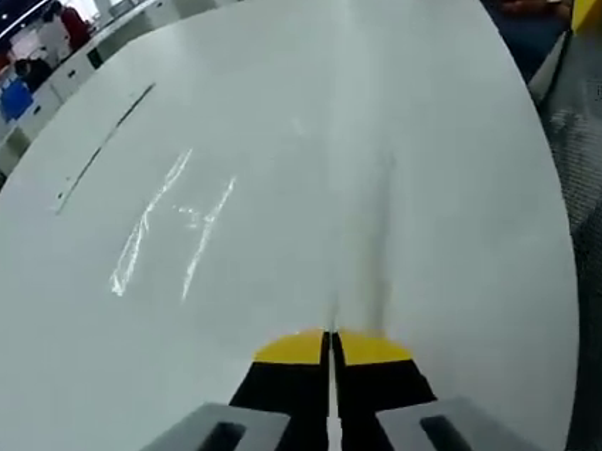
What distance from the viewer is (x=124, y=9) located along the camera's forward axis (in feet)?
9.736

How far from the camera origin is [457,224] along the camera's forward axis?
0.183 metres

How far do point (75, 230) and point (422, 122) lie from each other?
41.6cm

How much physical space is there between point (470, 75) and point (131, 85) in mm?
645

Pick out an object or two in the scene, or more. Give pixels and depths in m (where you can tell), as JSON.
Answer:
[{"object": "broad white tabletop", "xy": [334, 91], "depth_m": 0.301}, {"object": "clear plastic zip bag", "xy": [171, 221]}]

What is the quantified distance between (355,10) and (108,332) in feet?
1.957

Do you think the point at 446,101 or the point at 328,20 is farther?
the point at 328,20

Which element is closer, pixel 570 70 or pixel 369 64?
pixel 570 70

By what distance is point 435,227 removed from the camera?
18.8 centimetres

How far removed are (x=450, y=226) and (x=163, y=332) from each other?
220mm

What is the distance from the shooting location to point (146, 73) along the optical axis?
0.552 meters

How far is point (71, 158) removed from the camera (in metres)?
0.437

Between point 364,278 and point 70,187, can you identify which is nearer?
point 364,278

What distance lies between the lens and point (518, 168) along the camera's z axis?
0.618 feet

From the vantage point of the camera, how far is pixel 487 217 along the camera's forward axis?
17.8cm

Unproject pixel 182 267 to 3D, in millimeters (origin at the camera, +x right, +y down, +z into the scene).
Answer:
(-96, 35, 229)

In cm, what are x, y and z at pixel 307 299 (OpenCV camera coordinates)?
(0.4, 4.7, 18.8)

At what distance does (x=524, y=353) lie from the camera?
5.00 inches
